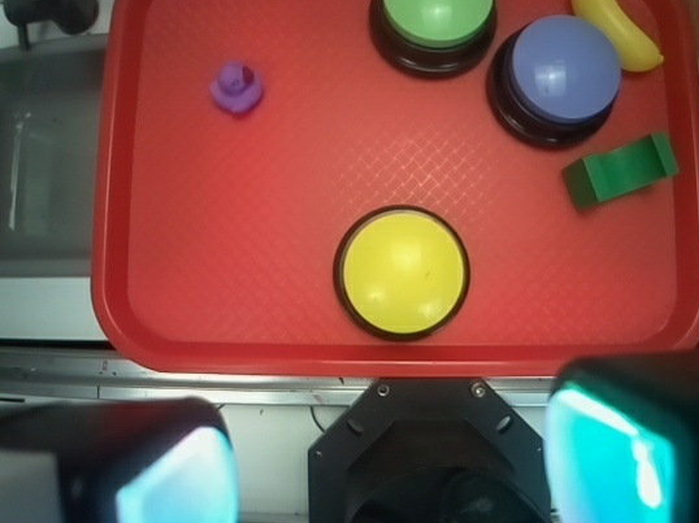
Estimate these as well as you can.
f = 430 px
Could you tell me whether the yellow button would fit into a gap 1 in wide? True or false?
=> False
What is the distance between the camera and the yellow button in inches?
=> Roughly 9.9 in
